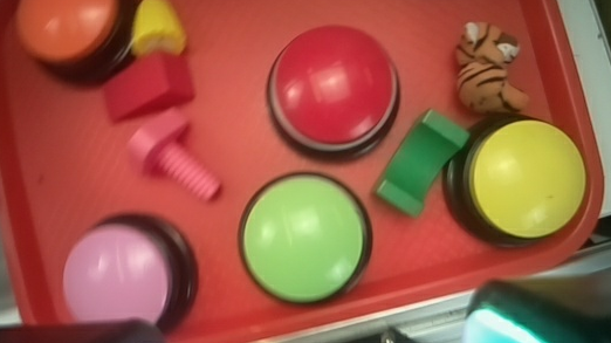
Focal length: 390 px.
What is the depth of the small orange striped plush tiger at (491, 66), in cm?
24.0
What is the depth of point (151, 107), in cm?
26.0
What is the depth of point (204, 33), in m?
0.263
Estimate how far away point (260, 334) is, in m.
0.256
